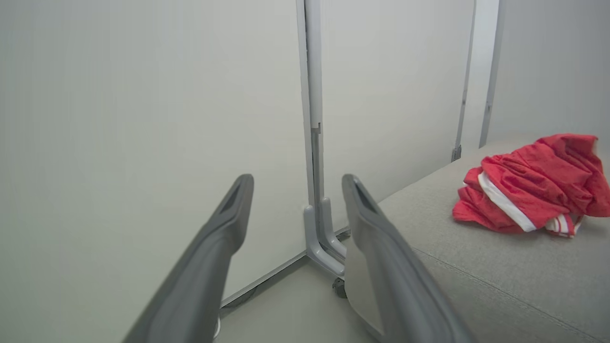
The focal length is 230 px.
Input: Distance of the surface at (430,162) relative to the surface at (371,59)? Tell me briefly.
Output: 30.1 in
Input: How far is the surface at (179,223) from me, looking through this camera? Tell me briefly.
Output: It's roughly 20.6 in from the lens.
Input: How far apart are the surface at (403,225) and the surface at (386,74) in real space, point to point? Tell me briefly.
Output: Straight line: 25.0 in.
Input: distance from camera to the surface at (430,162)? Tell me briefly.
Output: About 50.9 in from the camera.
Input: how much deeper in the frame is the surface at (471,143) than the surface at (371,59)
Tell me briefly.
Output: The gap is 25.7 in.
Input: Can you estimate how far the surface at (471,143) is from the surface at (179,223)? Tell me briefly.
Output: Somewhere around 65.3 in.
Input: Where along the depth axis is the surface at (512,86), counting from the camera? Tell me briefly.
Output: 47.0 in, roughly.
Input: What's the camera depth reading for the surface at (386,74)? Tell me briefly.
Output: Roughly 34.5 in from the viewpoint.
